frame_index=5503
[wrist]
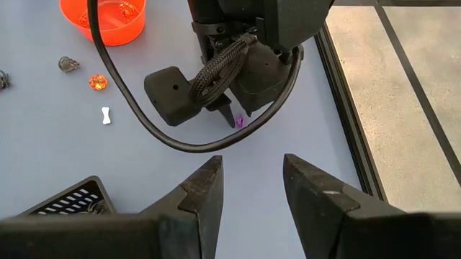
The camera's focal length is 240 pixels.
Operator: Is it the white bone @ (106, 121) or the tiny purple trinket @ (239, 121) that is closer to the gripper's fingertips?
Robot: The tiny purple trinket
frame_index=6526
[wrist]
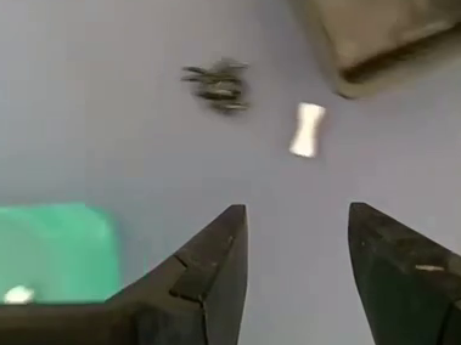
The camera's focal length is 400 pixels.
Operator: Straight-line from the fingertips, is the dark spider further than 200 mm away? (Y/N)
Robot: N
